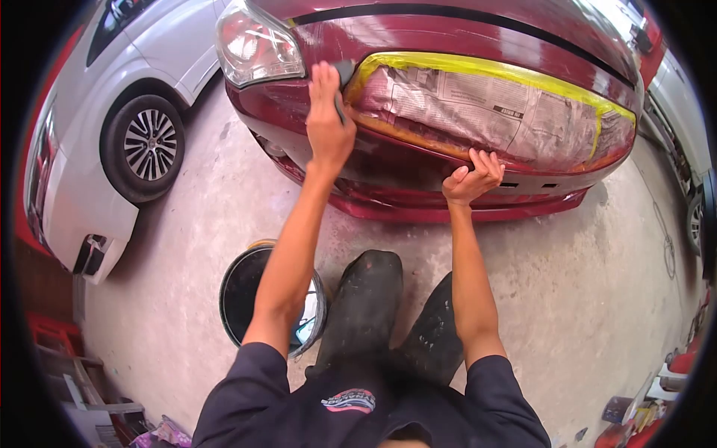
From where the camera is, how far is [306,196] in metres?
0.358

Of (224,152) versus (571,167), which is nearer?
(571,167)

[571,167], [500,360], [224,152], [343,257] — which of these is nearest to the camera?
[500,360]

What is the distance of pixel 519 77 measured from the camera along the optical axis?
0.233 m

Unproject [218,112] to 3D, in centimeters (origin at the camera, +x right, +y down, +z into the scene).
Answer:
(-111.7, -88.3, 132.9)

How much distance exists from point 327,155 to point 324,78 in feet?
0.426

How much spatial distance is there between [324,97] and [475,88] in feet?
0.757

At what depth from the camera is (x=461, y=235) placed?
17.06 inches

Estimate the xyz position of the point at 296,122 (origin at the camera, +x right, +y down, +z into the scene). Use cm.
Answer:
(-13.8, -21.2, 41.2)

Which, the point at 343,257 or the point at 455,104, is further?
the point at 343,257

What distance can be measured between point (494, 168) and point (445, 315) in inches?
13.78

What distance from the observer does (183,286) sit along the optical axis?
91.9cm

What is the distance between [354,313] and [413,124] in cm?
39.9

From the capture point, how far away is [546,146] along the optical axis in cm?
31.0

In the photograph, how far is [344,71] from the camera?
0.293 meters

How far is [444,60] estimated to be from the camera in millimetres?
251

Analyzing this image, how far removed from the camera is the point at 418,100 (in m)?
0.301

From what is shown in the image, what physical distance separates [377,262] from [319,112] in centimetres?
35.5

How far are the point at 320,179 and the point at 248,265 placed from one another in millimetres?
432

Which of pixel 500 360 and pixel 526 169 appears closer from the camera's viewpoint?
pixel 500 360

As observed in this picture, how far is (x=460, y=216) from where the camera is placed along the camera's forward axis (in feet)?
1.500

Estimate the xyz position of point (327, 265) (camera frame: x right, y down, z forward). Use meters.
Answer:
(-0.149, 0.147, 0.898)

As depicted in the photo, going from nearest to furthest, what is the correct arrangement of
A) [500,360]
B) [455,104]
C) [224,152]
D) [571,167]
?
[500,360]
[455,104]
[571,167]
[224,152]
